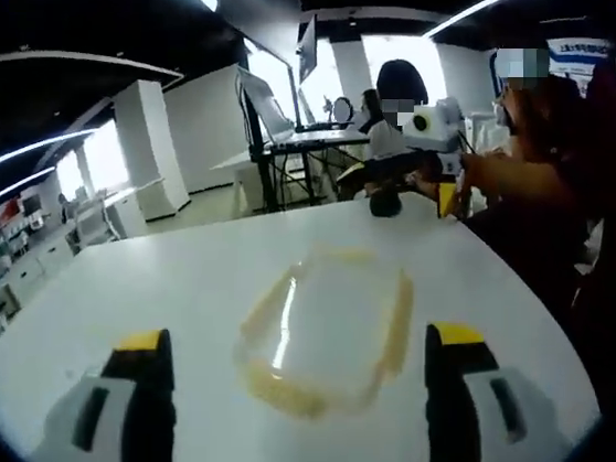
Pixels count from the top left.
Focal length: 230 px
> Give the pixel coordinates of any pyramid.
I don't see any pyramid in this image.
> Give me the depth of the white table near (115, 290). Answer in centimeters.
Roughly 34 cm from the viewpoint.
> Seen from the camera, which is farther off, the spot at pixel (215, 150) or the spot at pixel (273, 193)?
The spot at pixel (215, 150), it's more distant.
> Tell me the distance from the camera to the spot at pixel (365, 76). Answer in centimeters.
The depth is 402 cm.
